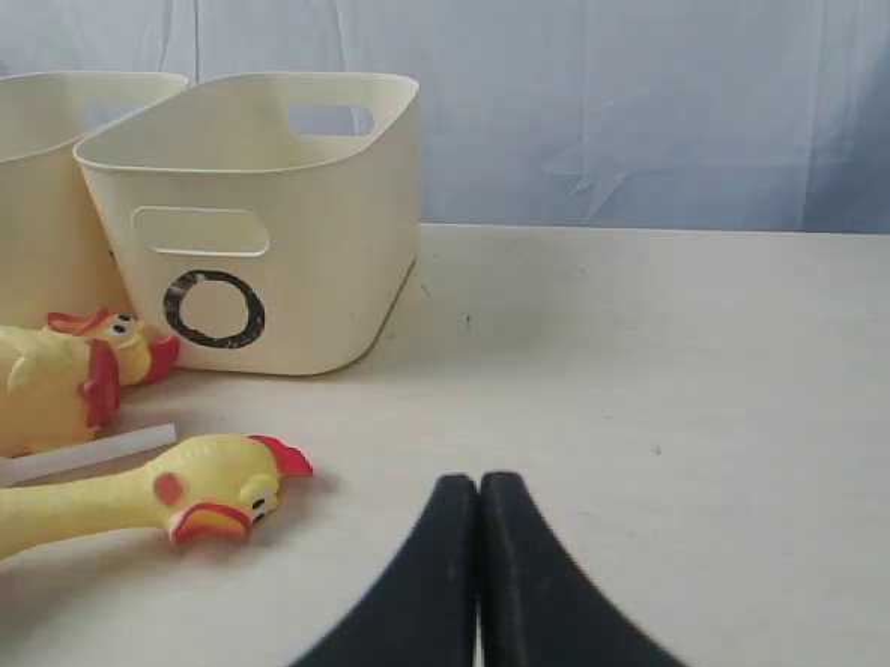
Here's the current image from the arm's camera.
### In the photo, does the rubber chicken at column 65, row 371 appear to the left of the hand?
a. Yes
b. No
a

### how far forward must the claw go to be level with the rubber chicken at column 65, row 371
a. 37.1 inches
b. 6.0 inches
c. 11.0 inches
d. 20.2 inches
c

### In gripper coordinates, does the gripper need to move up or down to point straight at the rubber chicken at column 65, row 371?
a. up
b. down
b

